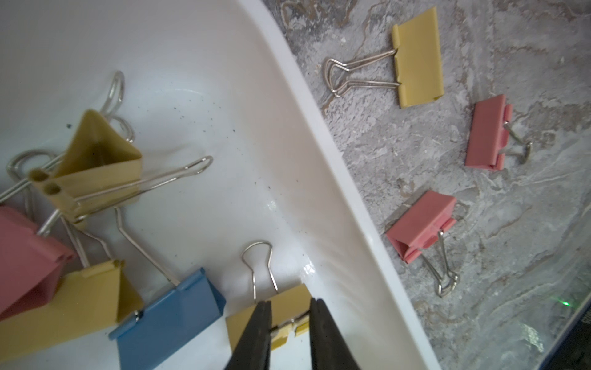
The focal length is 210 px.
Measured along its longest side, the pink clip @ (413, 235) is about 54 mm.
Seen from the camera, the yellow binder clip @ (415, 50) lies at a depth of 134 mm.
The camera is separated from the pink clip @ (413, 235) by 144 mm.
